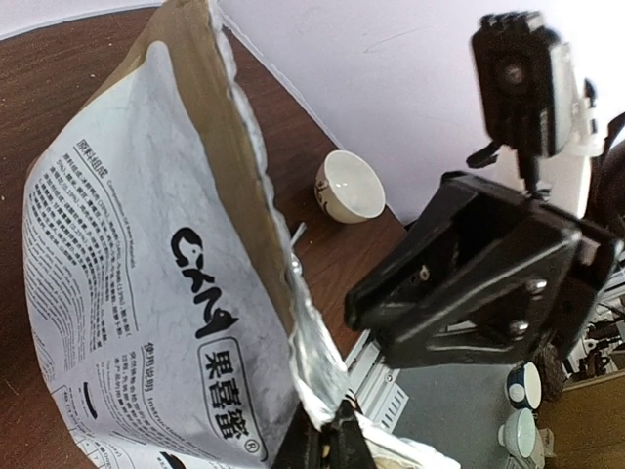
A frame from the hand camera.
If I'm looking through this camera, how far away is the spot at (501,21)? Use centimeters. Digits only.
8.6

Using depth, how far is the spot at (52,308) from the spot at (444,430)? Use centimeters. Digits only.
56.0

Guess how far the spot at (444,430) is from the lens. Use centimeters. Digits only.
46.7

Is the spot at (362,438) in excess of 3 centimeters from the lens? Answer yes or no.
Yes.

